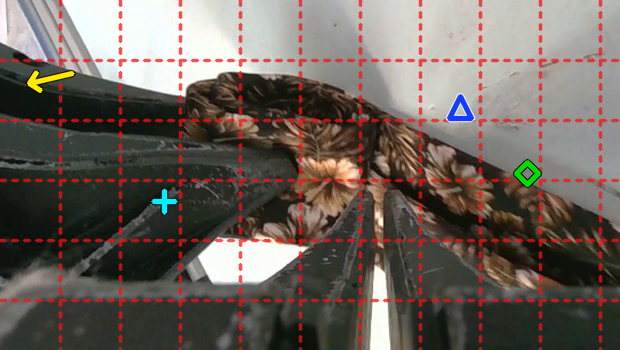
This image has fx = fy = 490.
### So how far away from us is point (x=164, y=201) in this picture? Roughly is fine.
155 millimeters

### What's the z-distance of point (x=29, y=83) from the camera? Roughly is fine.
153 millimeters

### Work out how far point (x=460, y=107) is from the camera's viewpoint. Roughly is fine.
141 millimeters

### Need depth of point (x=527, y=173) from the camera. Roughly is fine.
130 millimeters

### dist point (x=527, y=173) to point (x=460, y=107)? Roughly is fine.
28 millimeters

